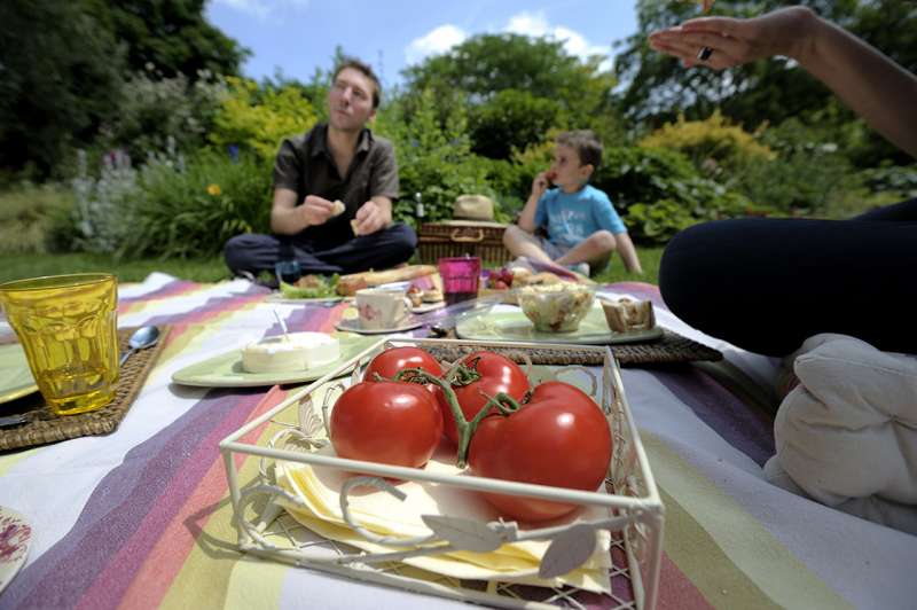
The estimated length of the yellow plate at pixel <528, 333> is 26 cm.
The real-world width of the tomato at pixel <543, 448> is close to 8 cm.
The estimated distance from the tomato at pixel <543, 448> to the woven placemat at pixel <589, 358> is 27 cm.
